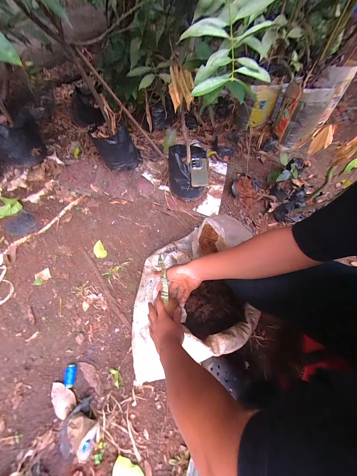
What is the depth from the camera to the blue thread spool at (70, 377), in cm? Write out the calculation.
Opposite edges: (72, 364), (68, 388)
Physical size across the view ~ 7.6 cm
Size in the image = sqrt((72 - 68)**2 + (388 - 364)**2) = 24 px
Focal length ~ 180 px
Depth = focal length * physical size / size in the image = 180 * 7.6 / 24 = 57.0 cm
